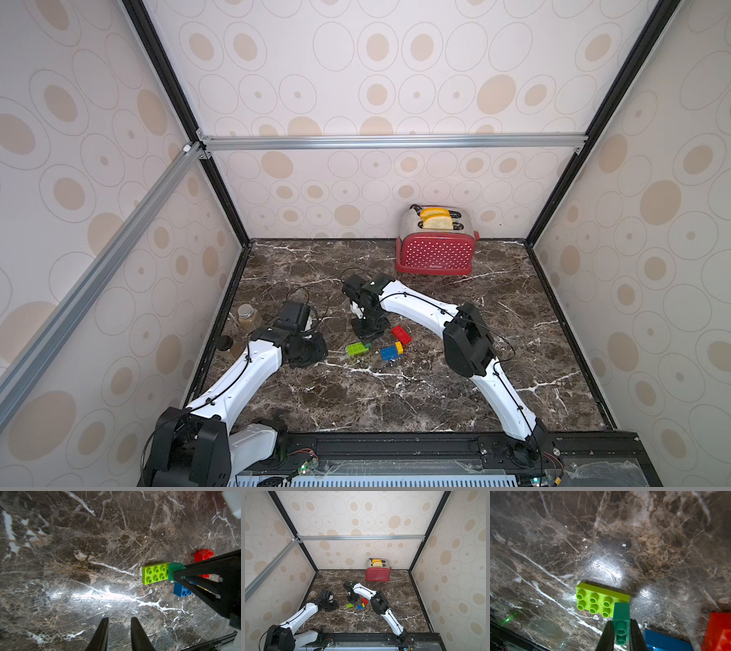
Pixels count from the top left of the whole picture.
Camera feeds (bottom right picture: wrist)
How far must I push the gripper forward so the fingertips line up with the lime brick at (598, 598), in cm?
2.2 centimetres
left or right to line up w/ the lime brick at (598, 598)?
left
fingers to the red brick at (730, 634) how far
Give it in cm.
9.9 centimetres
